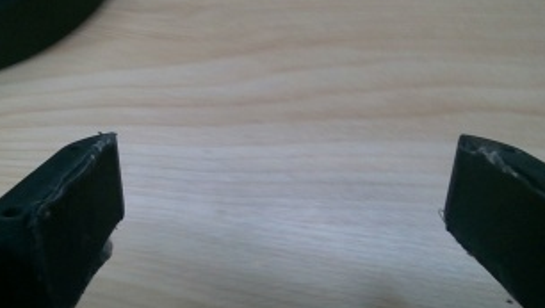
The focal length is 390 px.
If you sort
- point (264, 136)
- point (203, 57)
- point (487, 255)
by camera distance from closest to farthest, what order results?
1. point (487, 255)
2. point (264, 136)
3. point (203, 57)

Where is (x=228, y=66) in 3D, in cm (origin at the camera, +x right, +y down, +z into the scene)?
(-2.0, -3.9, 17.0)

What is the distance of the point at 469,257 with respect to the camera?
0.416 feet

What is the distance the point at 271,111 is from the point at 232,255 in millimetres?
60

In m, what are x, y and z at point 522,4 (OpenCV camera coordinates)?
(0.120, -0.072, 0.190)

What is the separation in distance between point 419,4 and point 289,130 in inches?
3.95

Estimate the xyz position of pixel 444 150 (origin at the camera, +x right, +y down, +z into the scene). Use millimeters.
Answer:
(63, -1, 147)

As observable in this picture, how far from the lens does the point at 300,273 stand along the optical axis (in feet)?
0.404

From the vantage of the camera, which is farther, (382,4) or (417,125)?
(382,4)

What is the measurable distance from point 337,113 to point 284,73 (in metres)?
0.030

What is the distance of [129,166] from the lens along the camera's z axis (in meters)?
0.144

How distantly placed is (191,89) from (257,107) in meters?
0.030

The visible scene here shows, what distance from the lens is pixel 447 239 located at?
130 millimetres

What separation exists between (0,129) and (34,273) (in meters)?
0.123

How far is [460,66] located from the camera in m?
0.169

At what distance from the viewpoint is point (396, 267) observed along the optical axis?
0.124m

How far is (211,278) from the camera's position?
12.2 cm

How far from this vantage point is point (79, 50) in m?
0.178

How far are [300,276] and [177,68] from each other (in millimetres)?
104

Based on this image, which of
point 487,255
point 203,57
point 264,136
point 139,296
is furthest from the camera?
point 203,57

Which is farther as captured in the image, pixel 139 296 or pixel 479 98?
pixel 479 98

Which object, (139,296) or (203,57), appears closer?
(139,296)

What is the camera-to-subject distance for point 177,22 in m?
0.188
